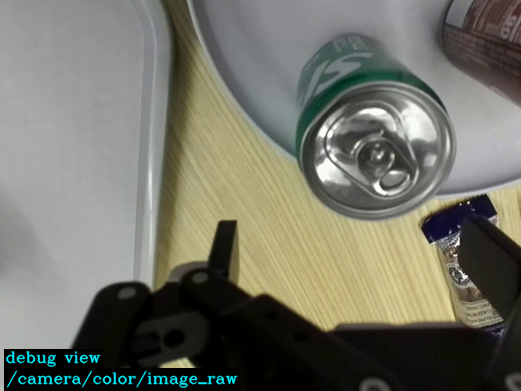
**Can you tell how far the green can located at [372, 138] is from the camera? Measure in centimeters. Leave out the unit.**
14.0

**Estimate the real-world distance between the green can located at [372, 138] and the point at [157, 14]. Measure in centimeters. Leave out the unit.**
14.3

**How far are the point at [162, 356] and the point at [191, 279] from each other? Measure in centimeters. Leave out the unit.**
2.0

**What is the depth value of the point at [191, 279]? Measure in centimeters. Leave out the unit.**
11.3

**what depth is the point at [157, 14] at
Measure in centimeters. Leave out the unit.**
21.8

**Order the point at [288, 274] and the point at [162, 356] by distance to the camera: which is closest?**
point at [162, 356]

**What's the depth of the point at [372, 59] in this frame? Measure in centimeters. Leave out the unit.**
15.4

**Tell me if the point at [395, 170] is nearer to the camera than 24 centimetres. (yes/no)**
Yes

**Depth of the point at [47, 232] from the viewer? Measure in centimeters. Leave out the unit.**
30.5

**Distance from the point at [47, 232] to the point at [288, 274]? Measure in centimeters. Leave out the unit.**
17.9

